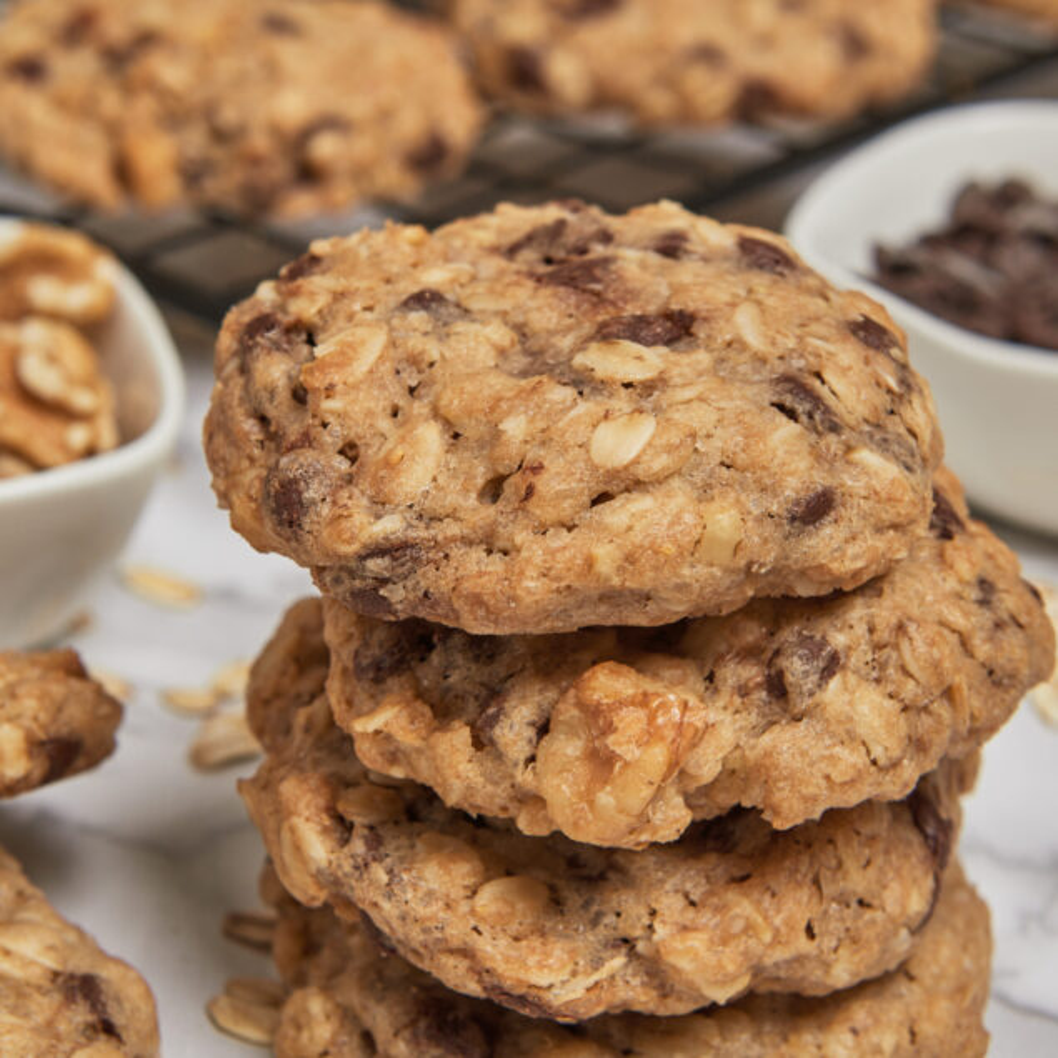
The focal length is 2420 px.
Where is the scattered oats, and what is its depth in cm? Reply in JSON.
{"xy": [160, 587], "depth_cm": 33.8}
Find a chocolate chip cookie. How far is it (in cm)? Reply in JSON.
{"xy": [570, 424], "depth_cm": 22.0}
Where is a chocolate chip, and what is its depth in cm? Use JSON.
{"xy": [648, 327], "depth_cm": 23.0}
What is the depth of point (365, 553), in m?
0.218
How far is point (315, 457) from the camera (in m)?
0.224
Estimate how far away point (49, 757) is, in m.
0.254
